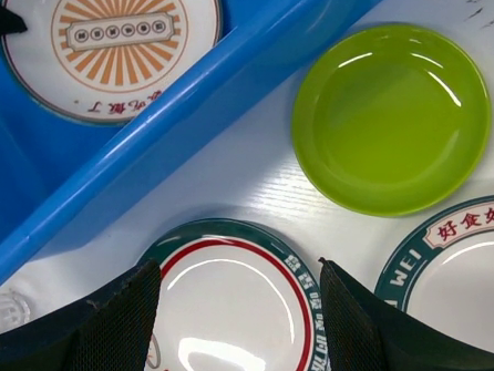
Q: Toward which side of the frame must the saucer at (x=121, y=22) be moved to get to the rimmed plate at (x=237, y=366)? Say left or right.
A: Right
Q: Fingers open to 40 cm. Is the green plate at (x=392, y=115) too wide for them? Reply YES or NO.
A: NO
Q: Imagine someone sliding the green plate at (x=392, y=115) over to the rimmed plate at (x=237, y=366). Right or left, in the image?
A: Left
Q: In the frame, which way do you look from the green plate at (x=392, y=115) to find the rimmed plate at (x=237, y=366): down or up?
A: Down
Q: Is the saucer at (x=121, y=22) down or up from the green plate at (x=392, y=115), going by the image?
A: Up
